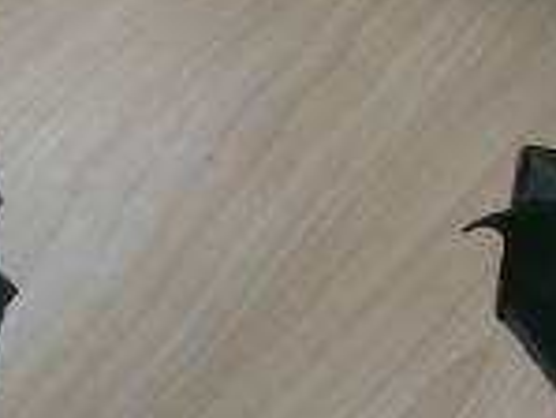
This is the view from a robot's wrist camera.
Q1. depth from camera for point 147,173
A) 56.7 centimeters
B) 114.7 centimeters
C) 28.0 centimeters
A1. C) 28.0 centimeters

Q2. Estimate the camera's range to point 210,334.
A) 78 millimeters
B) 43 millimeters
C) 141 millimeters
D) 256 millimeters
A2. D) 256 millimeters

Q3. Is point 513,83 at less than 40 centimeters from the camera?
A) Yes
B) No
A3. A) Yes

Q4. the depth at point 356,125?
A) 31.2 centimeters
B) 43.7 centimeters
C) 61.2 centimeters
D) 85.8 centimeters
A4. A) 31.2 centimeters

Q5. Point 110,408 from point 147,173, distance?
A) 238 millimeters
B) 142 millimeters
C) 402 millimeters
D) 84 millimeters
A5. D) 84 millimeters

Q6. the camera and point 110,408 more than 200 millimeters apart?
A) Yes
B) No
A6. A) Yes

